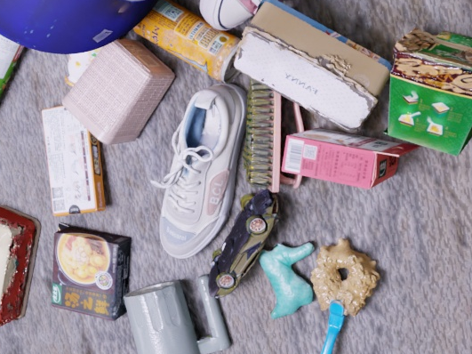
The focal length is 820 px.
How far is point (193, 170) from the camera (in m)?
0.984
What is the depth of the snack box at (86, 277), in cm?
115.8
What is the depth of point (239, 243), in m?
1.007
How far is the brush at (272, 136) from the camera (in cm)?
99.0
